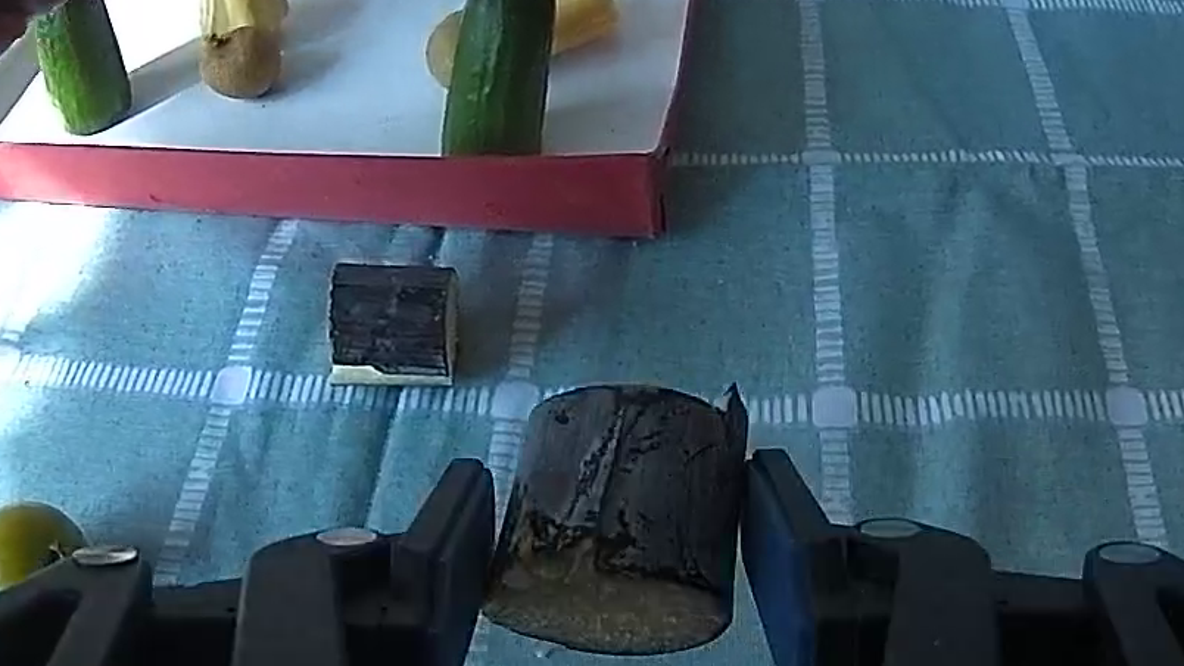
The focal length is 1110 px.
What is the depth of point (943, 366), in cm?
31.1
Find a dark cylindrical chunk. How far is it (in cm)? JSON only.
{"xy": [620, 520], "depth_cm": 12.5}
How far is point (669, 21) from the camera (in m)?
0.430
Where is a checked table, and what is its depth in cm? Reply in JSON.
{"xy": [1069, 240], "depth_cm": 34.0}
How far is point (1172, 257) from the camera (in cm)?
33.2
